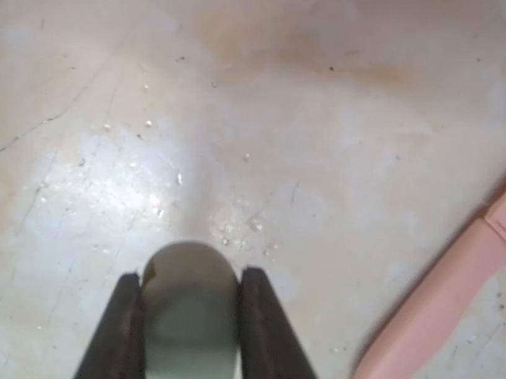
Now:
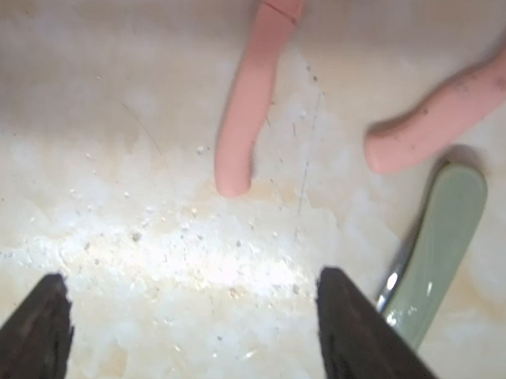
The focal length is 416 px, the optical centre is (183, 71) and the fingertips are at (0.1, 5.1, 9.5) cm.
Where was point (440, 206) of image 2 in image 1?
out of view
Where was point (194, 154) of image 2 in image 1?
[326, 351]
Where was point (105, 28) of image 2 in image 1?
[251, 185]
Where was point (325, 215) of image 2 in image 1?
out of view
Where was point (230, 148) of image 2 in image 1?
[383, 371]
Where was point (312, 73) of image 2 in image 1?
[501, 300]
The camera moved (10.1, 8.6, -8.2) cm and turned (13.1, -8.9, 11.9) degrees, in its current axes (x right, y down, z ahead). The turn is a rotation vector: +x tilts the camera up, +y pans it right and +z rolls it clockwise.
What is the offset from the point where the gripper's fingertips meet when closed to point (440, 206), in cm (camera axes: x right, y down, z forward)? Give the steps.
In image 1: out of view, so can't triangulate
Estimated depth ≈ 19.1 cm
Right of the camera ≈ 11.8 cm
Down from the camera ≈ 5.8 cm
From the fingertips = (right, down, depth) - fingertips = (11.8, 5.8, 19.1) - (0.1, 5.1, 9.5) = (11.7, 0.7, 9.6) cm
Between the fingers? no
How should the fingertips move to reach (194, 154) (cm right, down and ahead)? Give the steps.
In image 1: (326, 351)
Lens distortion: small
With the camera's turn undone = (326, 351) rotated by (-13.1, 8.9, -11.9) degrees = (531, 496)
Shift in y = 496 - 154 = 342 px
Pixels from centre = 496 - 71 = 425 px
Depth = (focal length · move down - pixels from centre · move ahead) / shift = (416 · 8.6 - 425 · (-8.2)) / 342 = (3577.6 - (-3485)) / 342 = 7062.6 / 342 = 20.7 cm
Right of the camera ≈ 0.5 cm
Down from the camera ≈ 3.8 cm
From the fingertips = (right, down, depth) - fingertips = (0.5, 3.8, 20.7) - (0.1, 5.1, 9.5) = (0.4, -1.3, 11.2) cm
Between the fingers? no
